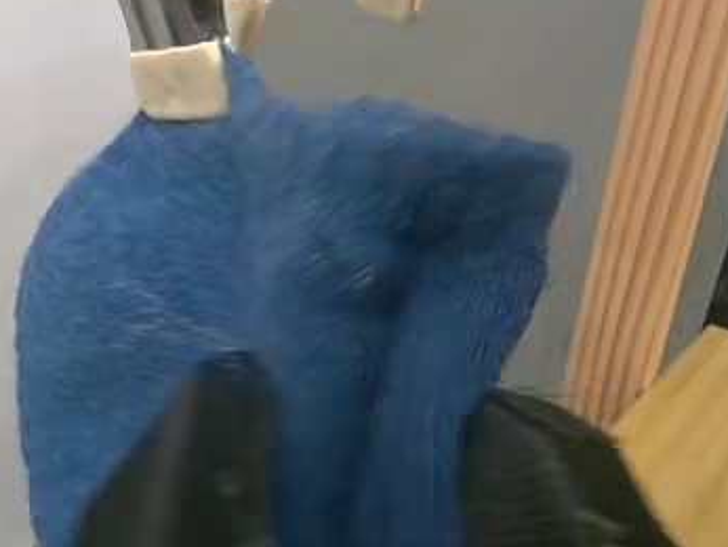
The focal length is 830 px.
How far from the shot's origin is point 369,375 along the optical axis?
0.11m

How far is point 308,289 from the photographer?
0.11 meters

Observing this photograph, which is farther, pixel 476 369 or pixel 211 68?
pixel 211 68

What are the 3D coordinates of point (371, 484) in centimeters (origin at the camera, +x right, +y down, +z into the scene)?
(0.1, 2.6, 10.0)

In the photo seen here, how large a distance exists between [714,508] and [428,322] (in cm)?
29.5

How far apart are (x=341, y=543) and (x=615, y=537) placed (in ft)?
0.13

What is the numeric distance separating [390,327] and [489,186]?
22 mm

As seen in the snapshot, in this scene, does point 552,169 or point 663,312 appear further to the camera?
point 663,312

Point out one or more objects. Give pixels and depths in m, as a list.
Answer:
- blue sock [320, 474]: 0.104 m

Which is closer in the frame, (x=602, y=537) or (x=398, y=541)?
(x=602, y=537)

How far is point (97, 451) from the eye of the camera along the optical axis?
115 millimetres

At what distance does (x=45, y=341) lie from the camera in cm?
12.1

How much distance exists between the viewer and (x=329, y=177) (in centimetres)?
9.9

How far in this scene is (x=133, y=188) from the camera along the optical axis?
0.13 metres

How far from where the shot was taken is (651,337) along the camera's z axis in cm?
47.1

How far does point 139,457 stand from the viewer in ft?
0.25

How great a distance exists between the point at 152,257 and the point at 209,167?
17 mm

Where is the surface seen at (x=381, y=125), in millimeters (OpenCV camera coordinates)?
(2, -16, 94)
